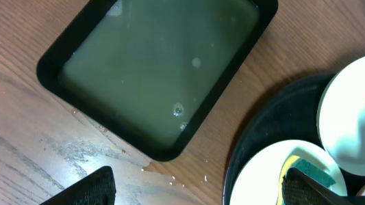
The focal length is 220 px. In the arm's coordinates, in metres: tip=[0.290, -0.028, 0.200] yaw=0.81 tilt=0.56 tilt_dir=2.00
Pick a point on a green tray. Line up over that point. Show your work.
Green tray: pixel (157, 59)
Going straight down, the gripper lands at: (162, 135)
Gap right in the image ≈ -0.009 m
Gap up in the image ≈ 0.101 m
Image right, in the arm's axes = (cos(yaw), sin(yaw)) = (cos(0.81), sin(0.81)) = (0.689, 0.724)
Image up, in the arm's axes = (-sin(yaw), cos(yaw)) = (-0.724, 0.689)
Move = gap right · image right + gap up · image up = -0.009 · (0.689, 0.724) + 0.101 · (-0.724, 0.689) = (-0.079, 0.063) m
Goal = tip + move = (0.290, -0.028) + (-0.079, 0.063) = (0.211, 0.035) m
Distance to move = √((-0.079)² + 0.063²) = 0.101 m
Already lined up (within 0.02 m)? 0.101 ≥ 0.02, so no
